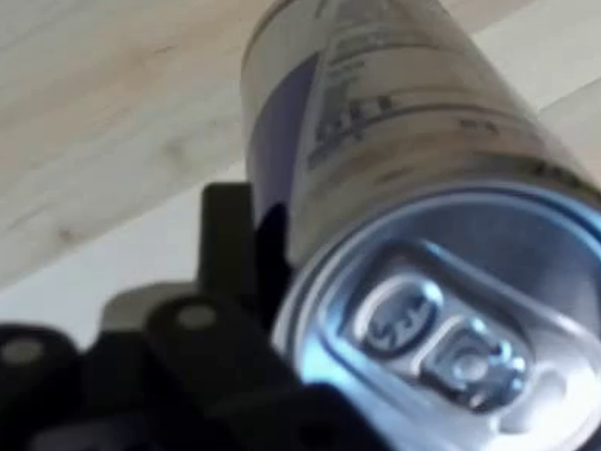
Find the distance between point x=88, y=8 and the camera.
0.329 m
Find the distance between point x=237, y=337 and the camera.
0.115 m
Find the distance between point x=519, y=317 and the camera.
0.141 m
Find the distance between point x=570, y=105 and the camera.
0.364 m
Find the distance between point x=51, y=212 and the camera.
0.356 m
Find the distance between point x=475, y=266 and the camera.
0.139 m
